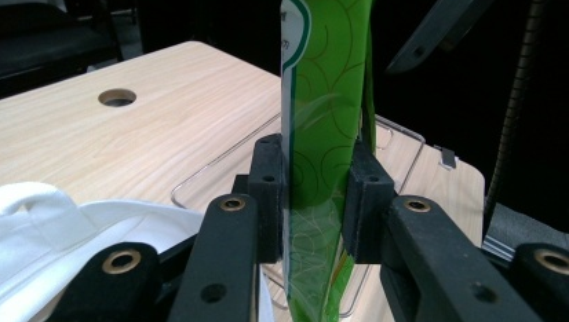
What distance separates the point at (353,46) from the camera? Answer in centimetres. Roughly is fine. 7 cm
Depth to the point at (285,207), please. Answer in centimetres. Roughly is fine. 9 cm
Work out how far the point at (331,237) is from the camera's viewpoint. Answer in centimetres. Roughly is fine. 10 cm
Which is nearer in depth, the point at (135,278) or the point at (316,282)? the point at (135,278)
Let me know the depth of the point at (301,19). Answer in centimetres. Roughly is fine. 7 cm
